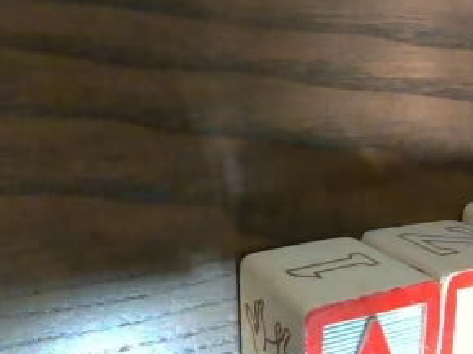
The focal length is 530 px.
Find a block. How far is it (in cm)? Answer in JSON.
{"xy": [340, 305], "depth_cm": 9.2}
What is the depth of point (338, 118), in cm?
11.9
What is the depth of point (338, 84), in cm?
11.7
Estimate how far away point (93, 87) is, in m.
0.099
